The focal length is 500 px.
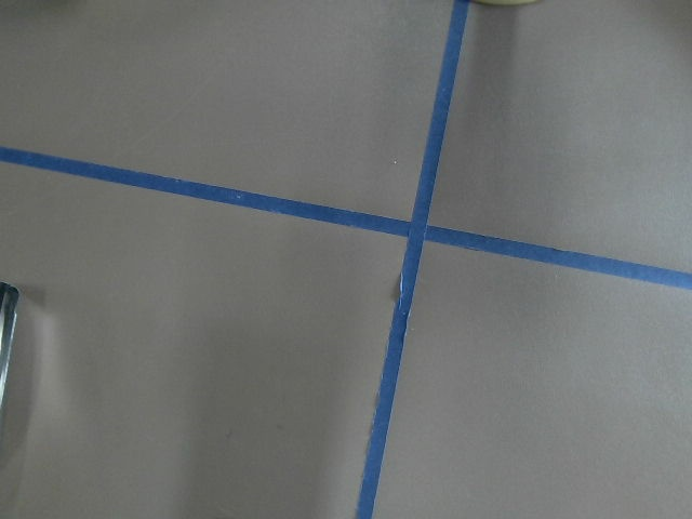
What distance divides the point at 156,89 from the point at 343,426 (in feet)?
0.83

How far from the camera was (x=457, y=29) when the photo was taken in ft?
1.08

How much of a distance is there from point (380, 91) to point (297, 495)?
0.868 feet

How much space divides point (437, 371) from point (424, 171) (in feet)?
0.42

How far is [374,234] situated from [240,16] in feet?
0.57

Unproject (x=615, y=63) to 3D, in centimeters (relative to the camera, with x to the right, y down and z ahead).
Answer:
(17.4, -12.6, 32.3)

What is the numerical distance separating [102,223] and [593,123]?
32.7cm

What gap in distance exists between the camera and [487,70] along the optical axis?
12.87 inches

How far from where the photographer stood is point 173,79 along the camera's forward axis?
33.6cm

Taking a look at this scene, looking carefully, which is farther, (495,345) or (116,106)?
(116,106)

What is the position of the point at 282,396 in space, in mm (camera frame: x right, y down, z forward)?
(-41, 88, 318)

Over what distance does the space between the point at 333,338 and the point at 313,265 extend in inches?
1.93

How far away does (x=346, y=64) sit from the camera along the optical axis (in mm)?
331

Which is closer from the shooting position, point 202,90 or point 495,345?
point 495,345

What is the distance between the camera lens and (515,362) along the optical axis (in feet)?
1.03

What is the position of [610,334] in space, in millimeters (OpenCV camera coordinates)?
(164, 48, 311)

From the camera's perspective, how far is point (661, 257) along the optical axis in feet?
1.03

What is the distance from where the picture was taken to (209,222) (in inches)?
12.93

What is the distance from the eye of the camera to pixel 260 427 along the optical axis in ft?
1.04

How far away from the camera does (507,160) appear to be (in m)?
0.32
